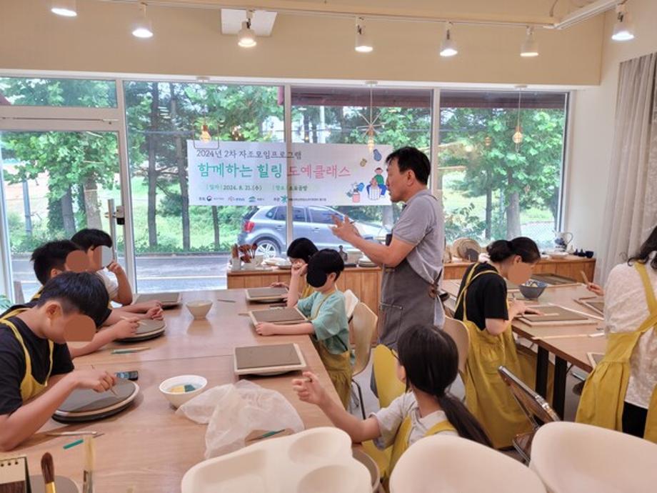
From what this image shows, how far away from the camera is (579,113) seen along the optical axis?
4.45 meters

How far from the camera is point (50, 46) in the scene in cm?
340

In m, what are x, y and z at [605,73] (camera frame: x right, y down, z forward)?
(2.48, -1.55, 4.14)

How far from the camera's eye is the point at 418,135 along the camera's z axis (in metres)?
4.32

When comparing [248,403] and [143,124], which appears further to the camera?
[143,124]

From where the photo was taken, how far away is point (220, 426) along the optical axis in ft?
3.66

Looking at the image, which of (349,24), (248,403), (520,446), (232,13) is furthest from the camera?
(349,24)

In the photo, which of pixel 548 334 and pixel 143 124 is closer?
pixel 548 334

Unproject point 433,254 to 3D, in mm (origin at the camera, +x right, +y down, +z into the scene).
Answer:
(477, 34, 2105)

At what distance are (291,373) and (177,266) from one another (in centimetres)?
283

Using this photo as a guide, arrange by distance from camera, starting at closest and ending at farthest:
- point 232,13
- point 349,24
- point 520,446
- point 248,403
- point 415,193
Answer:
point 248,403, point 520,446, point 415,193, point 232,13, point 349,24

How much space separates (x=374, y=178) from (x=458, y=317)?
6.96 ft

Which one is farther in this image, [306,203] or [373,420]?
[306,203]

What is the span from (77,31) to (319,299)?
9.32 ft

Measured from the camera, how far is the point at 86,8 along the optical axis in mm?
3430

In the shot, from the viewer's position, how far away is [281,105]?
4055mm

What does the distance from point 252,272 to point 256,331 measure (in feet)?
5.74

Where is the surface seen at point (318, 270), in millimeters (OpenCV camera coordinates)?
(-48, 110, 2127)

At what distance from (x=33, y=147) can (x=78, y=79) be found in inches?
25.5

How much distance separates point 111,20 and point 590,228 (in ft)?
14.7

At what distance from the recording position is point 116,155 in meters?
3.81

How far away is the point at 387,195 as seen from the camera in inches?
169

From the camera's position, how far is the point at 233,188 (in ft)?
13.2
